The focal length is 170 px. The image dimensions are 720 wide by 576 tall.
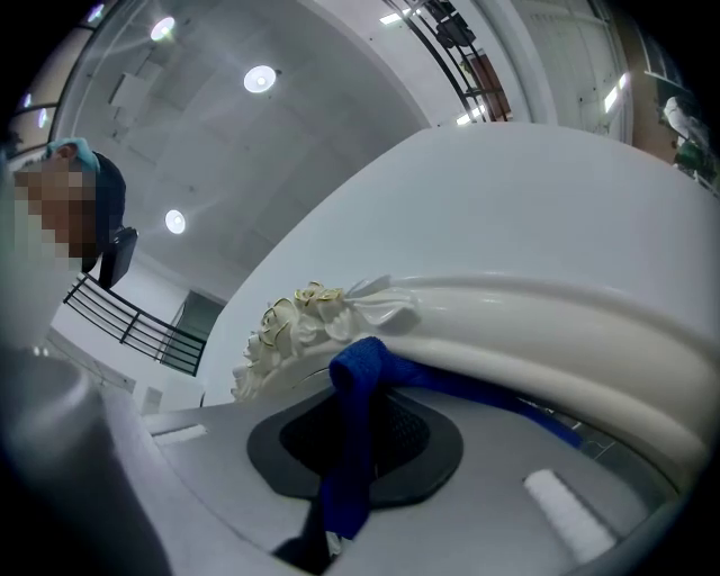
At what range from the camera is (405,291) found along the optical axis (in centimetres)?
8.2

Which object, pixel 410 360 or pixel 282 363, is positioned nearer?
pixel 410 360

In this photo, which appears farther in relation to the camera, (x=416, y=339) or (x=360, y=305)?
(x=360, y=305)

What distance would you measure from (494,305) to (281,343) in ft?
0.507

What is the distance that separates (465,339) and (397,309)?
3.2 centimetres

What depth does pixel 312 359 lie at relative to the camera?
0.129m

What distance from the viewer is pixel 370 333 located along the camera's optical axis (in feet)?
0.293

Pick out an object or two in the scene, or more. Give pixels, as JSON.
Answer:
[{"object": "cloth", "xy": [347, 473]}]

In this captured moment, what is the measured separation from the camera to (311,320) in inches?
4.71

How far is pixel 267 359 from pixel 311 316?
8.3cm

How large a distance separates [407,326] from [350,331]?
0.037 meters

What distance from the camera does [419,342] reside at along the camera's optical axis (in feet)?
0.229

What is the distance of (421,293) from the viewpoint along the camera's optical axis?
0.077 m

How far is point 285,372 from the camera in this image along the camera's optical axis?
14.9 cm

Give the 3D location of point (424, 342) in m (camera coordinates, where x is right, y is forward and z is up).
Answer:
(0.027, 0.068, -0.021)

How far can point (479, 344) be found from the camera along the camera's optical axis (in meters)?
0.052

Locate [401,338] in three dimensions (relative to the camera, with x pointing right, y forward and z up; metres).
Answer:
(0.018, 0.076, -0.021)

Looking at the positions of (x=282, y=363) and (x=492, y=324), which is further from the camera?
(x=282, y=363)
